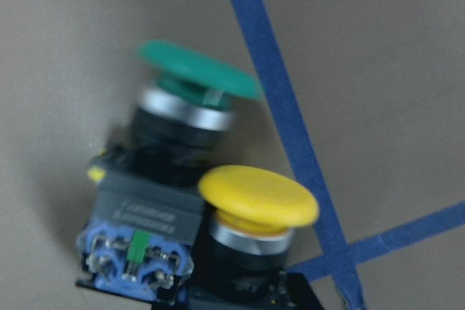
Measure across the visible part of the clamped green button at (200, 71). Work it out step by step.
Physical size ~ 1.7 cm
Edges: (189, 101), (206, 56)
Size in pixels = sqrt((206 - 189)**2 + (101 - 56)**2) = 48 px
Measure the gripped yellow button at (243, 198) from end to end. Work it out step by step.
Physical size ~ 4.2 cm
Edges: (198, 190), (317, 213)
Size in pixels = sqrt((317 - 198)**2 + (213 - 190)**2) = 121 px
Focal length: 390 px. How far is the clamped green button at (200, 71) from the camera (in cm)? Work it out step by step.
Distance = focal length * physical size / size in pixels = 390 * 1.7 / 48 = 13.8 cm
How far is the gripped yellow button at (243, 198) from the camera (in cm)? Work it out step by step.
Distance = focal length * physical size / size in pixels = 390 * 4.2 / 121 = 13.5 cm
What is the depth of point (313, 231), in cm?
17.5
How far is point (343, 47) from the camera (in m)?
0.153
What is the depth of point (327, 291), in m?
0.183
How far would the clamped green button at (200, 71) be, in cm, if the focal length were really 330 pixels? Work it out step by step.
Distance = focal length * physical size / size in pixels = 330 * 1.7 / 48 = 11.7 cm
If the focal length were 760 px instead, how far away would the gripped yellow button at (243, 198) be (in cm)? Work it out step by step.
Distance = focal length * physical size / size in pixels = 760 * 4.2 / 121 = 26.4 cm
